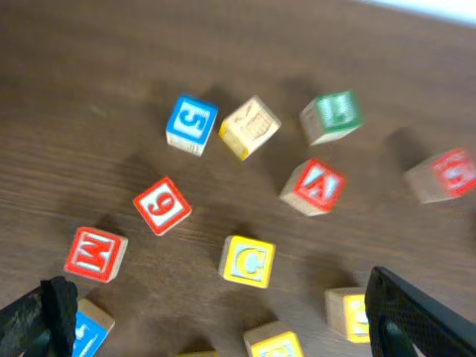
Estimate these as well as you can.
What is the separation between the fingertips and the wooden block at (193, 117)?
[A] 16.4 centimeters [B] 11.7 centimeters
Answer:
A
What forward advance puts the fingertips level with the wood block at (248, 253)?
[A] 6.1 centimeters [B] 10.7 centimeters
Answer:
B
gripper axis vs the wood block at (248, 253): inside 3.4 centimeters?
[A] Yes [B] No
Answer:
B
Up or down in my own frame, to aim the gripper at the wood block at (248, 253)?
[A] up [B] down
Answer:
B
